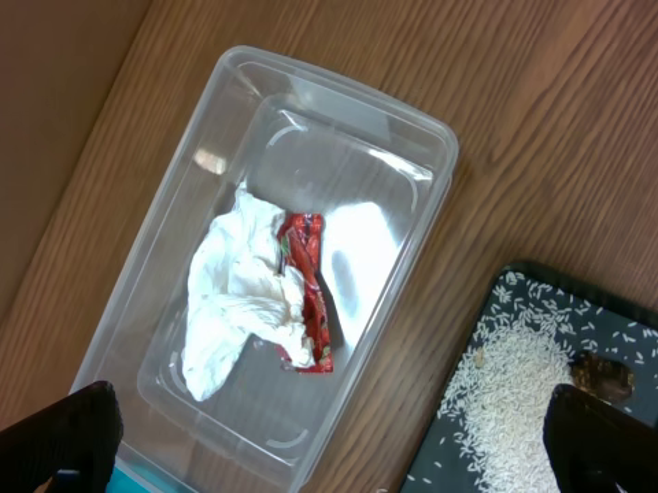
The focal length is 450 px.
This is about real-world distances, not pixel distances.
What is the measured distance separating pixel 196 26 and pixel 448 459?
1.529 feet

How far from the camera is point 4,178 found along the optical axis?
0.407m

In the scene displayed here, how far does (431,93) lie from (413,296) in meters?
0.178

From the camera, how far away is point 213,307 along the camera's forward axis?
1.257 feet

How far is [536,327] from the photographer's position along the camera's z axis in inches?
14.11

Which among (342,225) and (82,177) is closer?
(342,225)

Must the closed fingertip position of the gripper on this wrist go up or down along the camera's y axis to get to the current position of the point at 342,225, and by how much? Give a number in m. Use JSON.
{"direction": "up", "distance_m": 0.054}

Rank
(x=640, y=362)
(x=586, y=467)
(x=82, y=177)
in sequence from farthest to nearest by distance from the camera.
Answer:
(x=82, y=177) → (x=640, y=362) → (x=586, y=467)

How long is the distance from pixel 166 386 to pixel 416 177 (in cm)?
30.7

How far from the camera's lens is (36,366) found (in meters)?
0.468

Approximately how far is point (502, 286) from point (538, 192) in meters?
0.084

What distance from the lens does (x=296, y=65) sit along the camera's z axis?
0.308 m

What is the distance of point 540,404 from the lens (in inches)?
14.01

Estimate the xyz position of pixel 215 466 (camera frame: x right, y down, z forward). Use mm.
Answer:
(-106, 207, 417)

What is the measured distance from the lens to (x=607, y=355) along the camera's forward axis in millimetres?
346

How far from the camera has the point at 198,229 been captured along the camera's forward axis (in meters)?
0.413

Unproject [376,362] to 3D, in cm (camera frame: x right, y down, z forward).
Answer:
(4.2, 10.2, 39.1)

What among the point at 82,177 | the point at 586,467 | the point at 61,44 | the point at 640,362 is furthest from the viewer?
the point at 82,177

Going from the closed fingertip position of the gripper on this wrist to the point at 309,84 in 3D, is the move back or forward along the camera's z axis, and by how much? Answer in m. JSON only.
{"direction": "forward", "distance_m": 0.222}

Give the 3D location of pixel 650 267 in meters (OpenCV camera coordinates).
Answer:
(0.253, 0.017, 0.346)

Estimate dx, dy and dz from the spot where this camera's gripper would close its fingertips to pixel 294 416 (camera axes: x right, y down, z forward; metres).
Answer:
(-0.032, 0.120, 0.308)

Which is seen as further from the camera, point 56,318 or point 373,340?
point 56,318

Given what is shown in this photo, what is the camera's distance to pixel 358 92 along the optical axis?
0.297 metres

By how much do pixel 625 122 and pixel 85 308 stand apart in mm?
528

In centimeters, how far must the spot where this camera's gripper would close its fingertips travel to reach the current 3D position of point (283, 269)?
28.3

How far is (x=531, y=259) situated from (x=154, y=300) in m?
0.334

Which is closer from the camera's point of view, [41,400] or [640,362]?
[640,362]
